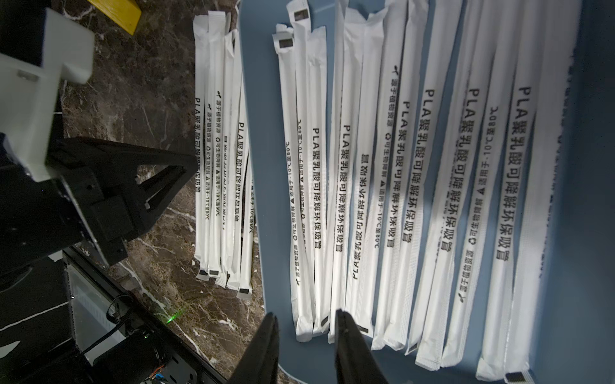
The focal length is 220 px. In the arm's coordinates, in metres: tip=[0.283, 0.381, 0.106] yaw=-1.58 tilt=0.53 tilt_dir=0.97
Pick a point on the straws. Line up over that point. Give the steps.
Straws: at (412, 186)
Where the gripper would land: (352, 250)
Gap right in the image ≈ 0.038 m
Gap up in the image ≈ 0.049 m
Image right, in the arm's axes = (cos(yaw), sin(yaw)) = (cos(-1.58), sin(-1.58)) = (-0.009, -1.000)
Image up, in the arm's axes = (-sin(yaw), cos(yaw)) = (1.000, -0.009)
Move = gap right · image right + gap up · image up = 0.038 · (-0.009, -1.000) + 0.049 · (1.000, -0.009) = (0.049, -0.038) m
Goal = tip + move = (0.283, 0.381) + (0.049, -0.038) = (0.332, 0.343) m
Distance to move = √(0.049² + (-0.038)²) = 0.062 m
Lined up already (within 0.02 m)? 0.062 ≥ 0.02, so no
